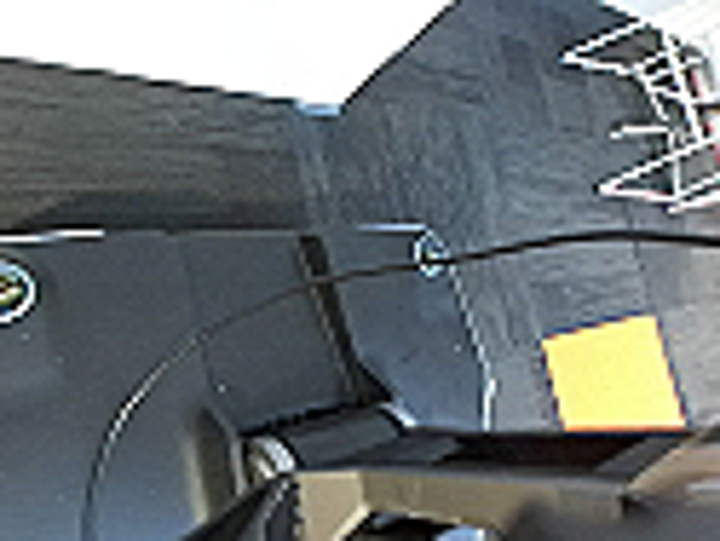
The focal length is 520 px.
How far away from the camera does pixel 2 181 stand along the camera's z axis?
713mm

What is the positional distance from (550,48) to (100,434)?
1.837 meters

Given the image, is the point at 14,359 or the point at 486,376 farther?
the point at 486,376

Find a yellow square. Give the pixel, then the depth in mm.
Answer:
[613,376], 1473 mm

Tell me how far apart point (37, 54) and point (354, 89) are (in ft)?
2.060

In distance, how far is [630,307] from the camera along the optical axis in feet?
5.369

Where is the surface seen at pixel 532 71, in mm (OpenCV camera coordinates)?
(557, -641, 1688)

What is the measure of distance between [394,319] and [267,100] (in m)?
0.560

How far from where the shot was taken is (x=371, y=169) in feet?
3.790

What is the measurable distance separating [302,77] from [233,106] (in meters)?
0.146

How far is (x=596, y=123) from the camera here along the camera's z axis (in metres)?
1.858

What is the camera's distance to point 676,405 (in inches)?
64.52

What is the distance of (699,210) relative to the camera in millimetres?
2216

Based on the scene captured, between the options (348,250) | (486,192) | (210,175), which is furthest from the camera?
(486,192)

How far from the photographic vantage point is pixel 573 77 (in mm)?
1846

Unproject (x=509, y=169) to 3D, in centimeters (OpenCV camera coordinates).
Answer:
(42.0, -28.3, 146.3)

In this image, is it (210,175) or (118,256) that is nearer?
(118,256)

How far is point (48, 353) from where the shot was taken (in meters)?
0.465
